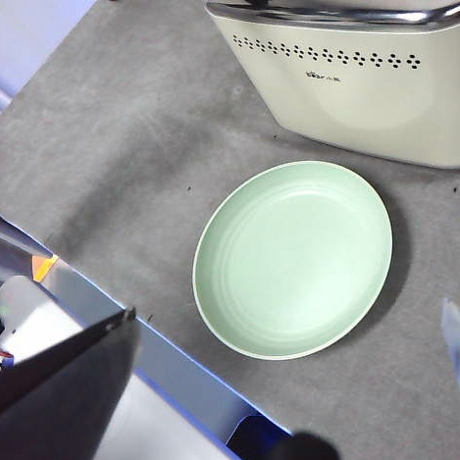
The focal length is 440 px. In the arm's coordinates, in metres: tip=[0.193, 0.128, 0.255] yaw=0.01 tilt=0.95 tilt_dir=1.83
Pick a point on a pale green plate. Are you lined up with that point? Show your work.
Pale green plate: at (293, 254)
Where the gripper would land if it went straight down: (399, 429)
Offset right in the image ≈ -0.084 m
Offset up in the image ≈ 0.158 m
Image right, in the arm's axes = (cos(yaw), sin(yaw)) = (cos(0.01), sin(0.01)) = (1.000, 0.010)
Image up, in the arm's axes = (-sin(yaw), cos(yaw)) = (-0.010, 1.000)
Move = offset right × image right + offset up × image up = -0.084 × (1.000, 0.010) + 0.158 × (-0.010, 1.000) = (-0.086, 0.157) m
Goal = tip + move = (0.193, 0.128) + (-0.086, 0.157) = (0.107, 0.285) m
Distance to move = √((-0.086)² + 0.157²) = 0.179 m
Lined up (within 0.02 m)? 0.179 ≥ 0.02, so no
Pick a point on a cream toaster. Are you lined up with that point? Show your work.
Cream toaster: at (409, 80)
Where the gripper would land if it went straight down: (399, 429)
Offset right in the image ≈ 0.046 m
Offset up in the image ≈ 0.208 m
Image right, in the arm's axes = (cos(yaw), sin(yaw)) = (cos(0.01), sin(0.01)) = (1.000, 0.010)
Image up, in the arm's axes = (-sin(yaw), cos(yaw)) = (-0.010, 1.000)
Move = offset right × image right + offset up × image up = 0.046 × (1.000, 0.010) + 0.208 × (-0.010, 1.000) = (0.044, 0.208) m
Goal = tip + move = (0.193, 0.128) + (0.044, 0.208) = (0.237, 0.336) m
Distance to move = √(0.044² + 0.208²) = 0.213 m
Lined up (within 0.02 m)? 0.213 ≥ 0.02, so no
